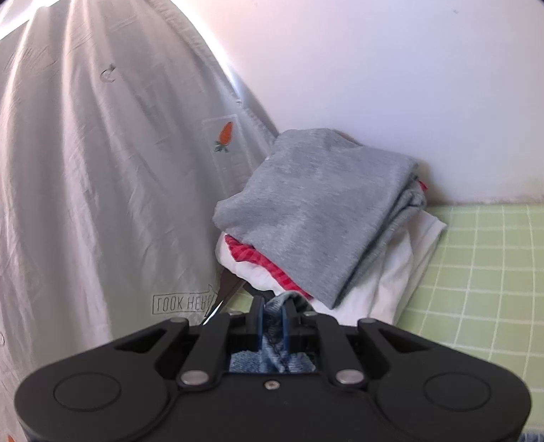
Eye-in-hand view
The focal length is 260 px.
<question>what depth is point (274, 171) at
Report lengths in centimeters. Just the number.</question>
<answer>38.8</answer>
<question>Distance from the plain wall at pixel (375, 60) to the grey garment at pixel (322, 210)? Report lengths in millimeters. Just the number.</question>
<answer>233</answer>
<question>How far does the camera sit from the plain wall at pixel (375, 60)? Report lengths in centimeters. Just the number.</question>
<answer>30.5</answer>
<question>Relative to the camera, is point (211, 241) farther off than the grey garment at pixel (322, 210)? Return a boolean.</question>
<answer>True</answer>
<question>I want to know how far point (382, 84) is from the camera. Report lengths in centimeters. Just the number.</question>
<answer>32.5</answer>
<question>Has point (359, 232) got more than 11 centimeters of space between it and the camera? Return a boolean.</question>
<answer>True</answer>
